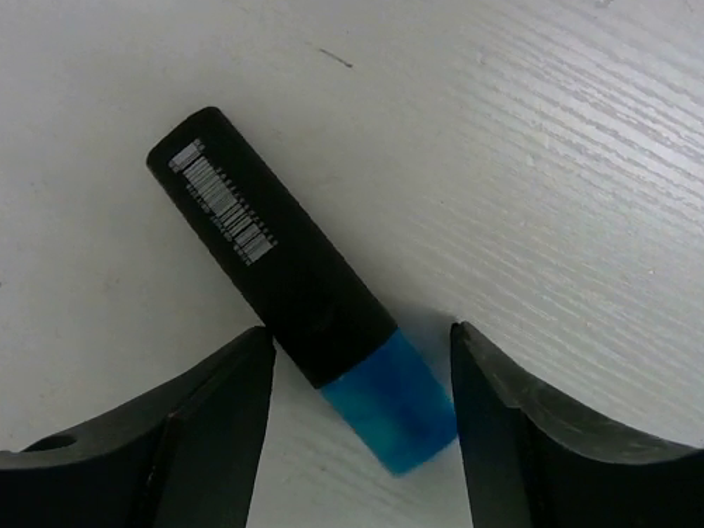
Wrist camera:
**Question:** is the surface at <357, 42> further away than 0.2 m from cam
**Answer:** no

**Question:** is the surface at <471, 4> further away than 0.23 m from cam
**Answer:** no

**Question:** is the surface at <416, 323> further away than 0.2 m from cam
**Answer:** no

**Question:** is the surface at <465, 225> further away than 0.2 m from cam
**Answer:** no

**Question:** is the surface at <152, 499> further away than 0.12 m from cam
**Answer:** no

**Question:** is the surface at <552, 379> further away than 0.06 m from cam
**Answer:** yes

